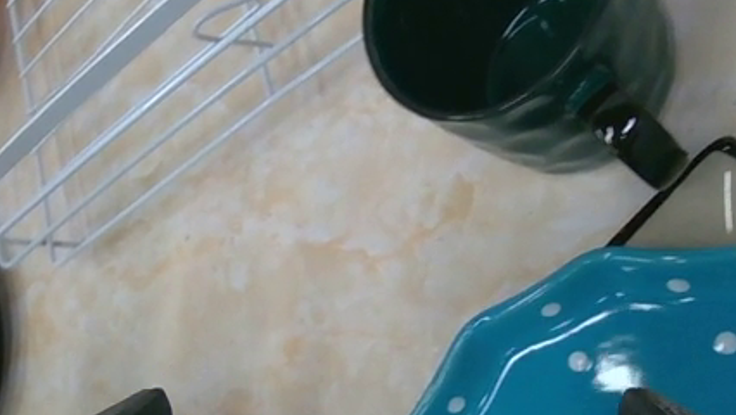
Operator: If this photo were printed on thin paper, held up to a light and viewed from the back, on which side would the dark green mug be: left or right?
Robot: left
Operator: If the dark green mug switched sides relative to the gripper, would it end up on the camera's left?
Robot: yes
